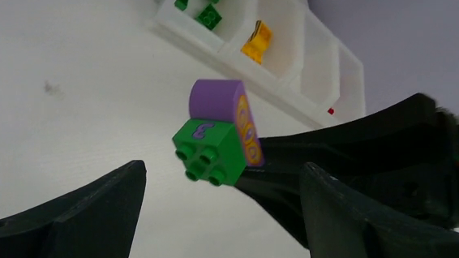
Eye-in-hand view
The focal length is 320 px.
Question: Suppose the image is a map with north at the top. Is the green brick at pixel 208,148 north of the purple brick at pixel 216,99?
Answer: No

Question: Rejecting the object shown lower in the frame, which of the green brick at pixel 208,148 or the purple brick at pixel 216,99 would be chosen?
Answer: The purple brick

